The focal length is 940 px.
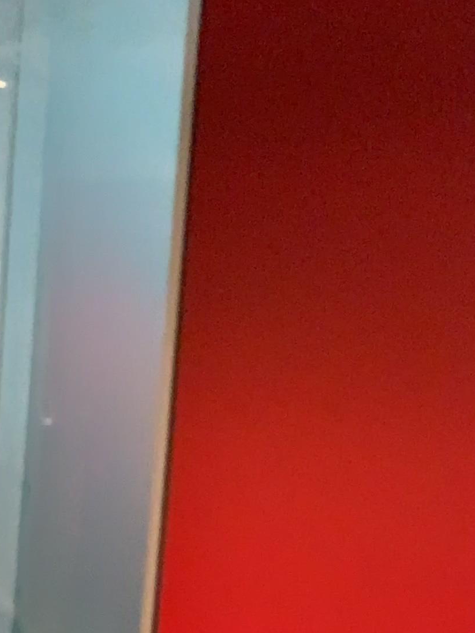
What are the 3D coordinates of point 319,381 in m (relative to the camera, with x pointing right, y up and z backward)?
(0.06, -0.05, -0.67)

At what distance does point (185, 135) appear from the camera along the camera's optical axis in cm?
82

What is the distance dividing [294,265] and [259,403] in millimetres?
110

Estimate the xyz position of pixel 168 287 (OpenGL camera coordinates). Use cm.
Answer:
(-6, 3, -82)

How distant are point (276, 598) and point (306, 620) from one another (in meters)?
0.04

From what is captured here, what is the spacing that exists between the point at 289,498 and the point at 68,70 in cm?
72

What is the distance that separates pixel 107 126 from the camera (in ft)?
3.70

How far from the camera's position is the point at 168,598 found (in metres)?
0.80

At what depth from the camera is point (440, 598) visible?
0.57 metres

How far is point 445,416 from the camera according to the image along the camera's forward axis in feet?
1.91

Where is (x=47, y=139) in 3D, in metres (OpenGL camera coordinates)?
(-0.24, 0.22, -1.23)

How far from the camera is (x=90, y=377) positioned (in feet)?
3.82

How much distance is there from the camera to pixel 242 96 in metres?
0.76

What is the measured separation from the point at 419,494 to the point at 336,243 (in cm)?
19

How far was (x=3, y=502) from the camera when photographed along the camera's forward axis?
3.96 feet

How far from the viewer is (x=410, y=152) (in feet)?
2.02
